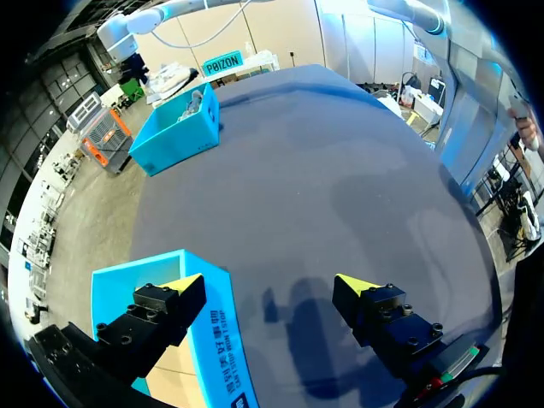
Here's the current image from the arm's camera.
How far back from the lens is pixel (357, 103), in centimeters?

55.2 cm

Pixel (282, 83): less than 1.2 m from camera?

yes

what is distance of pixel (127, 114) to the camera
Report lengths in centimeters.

441.0 cm

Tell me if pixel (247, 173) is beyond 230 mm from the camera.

yes

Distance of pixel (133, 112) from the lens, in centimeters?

417.9 cm

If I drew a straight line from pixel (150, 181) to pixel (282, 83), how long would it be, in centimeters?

74.9 cm

